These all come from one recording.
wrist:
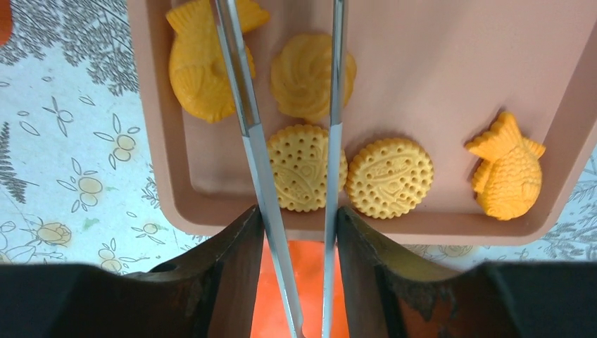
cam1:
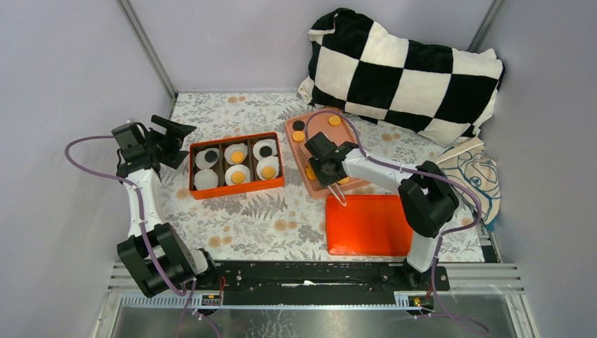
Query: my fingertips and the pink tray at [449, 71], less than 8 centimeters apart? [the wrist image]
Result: No
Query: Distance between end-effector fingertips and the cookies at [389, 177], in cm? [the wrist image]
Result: 5.3 centimeters
